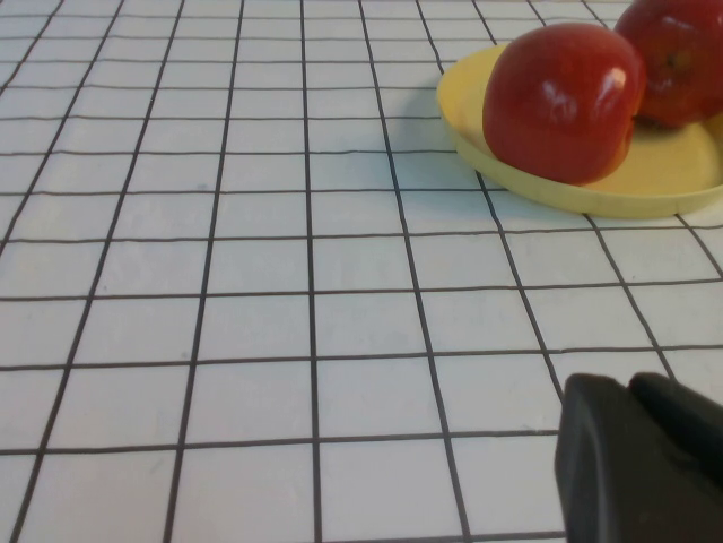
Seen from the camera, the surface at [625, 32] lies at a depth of 0.382 m.
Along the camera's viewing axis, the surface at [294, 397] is 0.261 m out.
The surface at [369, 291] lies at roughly 0.305 m from the camera.
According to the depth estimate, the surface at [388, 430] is 0.250 m from the camera.
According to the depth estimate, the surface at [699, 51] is 0.359 m from the camera.
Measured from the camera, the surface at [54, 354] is 0.275 m away.
